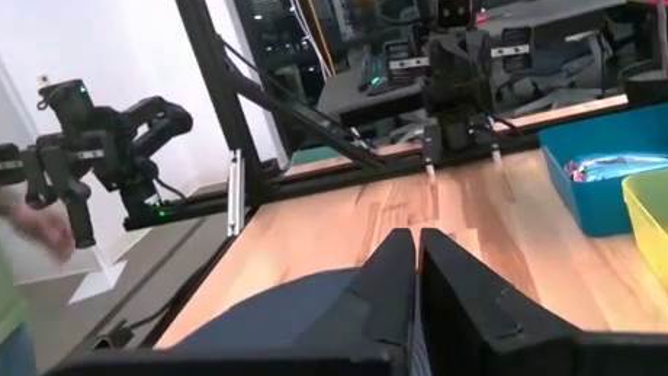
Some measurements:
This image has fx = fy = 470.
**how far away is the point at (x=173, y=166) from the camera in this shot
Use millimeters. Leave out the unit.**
3799

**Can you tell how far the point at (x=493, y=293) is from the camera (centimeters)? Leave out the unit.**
7.0

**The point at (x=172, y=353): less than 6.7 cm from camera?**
yep

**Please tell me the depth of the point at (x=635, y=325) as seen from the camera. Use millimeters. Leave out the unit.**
353

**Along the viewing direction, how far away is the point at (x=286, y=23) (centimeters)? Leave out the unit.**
402.0

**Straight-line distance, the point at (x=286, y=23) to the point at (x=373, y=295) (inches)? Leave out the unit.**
166.2

